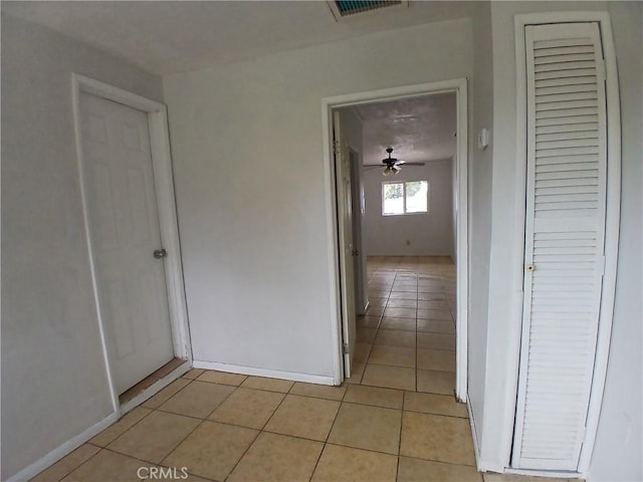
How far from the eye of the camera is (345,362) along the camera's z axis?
2.31 metres

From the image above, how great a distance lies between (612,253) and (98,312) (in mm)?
2692

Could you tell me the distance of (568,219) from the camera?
1241 millimetres

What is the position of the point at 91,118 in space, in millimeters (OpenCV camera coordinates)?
(-1500, -798, 1938)

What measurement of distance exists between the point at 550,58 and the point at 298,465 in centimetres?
222

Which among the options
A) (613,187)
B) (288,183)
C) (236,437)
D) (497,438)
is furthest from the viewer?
(288,183)

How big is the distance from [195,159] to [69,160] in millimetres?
792

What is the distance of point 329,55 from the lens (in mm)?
1964

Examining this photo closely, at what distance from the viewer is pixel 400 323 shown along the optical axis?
11.0 ft

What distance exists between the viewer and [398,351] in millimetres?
2703

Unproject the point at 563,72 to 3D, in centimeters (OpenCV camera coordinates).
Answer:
(99, -69, 121)

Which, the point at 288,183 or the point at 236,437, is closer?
the point at 236,437

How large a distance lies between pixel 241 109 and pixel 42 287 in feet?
5.35

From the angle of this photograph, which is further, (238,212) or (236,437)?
(238,212)

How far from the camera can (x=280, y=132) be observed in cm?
212

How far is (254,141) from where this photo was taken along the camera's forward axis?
2.18 m

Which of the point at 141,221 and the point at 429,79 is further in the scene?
the point at 141,221

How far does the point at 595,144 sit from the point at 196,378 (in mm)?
2900

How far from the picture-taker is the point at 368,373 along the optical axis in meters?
2.39

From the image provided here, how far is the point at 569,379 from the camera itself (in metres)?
1.33

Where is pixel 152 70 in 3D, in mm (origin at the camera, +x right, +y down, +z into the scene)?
(-1267, -1275, 2219)

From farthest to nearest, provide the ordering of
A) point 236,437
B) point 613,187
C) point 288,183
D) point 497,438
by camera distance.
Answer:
point 288,183 → point 236,437 → point 497,438 → point 613,187

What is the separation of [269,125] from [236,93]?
0.36 metres
